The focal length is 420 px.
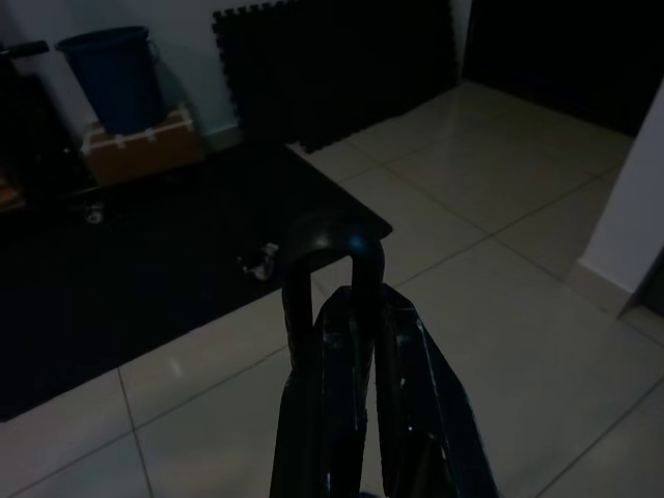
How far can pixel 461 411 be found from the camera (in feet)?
0.224

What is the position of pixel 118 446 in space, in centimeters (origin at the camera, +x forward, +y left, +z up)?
(87.5, 45.1, -41.3)

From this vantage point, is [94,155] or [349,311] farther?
[94,155]

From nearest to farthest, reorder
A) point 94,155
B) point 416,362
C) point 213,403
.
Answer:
point 416,362 < point 213,403 < point 94,155

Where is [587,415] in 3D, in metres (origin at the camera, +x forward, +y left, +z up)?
(0.857, -0.511, -0.341)

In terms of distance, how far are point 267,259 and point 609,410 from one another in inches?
33.08

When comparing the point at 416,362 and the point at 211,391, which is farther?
the point at 211,391

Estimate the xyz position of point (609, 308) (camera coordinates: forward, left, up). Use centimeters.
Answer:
(102.0, -66.1, -14.8)

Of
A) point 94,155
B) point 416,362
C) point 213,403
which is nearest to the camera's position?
point 416,362

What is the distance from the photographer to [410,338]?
0.079 meters

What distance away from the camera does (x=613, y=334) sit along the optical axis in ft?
3.229

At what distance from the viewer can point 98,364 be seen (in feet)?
3.353

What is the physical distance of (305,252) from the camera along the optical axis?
8.1cm

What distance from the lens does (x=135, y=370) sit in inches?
39.41

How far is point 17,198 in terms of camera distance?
53.89 inches

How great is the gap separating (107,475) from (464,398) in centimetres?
99.5

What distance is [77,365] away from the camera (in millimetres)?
1024

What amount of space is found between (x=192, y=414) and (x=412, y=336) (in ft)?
3.129

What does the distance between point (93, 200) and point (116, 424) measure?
0.828m

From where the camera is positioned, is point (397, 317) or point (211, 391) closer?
point (397, 317)

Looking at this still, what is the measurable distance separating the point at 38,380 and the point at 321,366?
47.41 inches

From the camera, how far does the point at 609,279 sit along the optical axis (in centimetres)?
99.4

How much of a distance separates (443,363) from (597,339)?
1.090 m
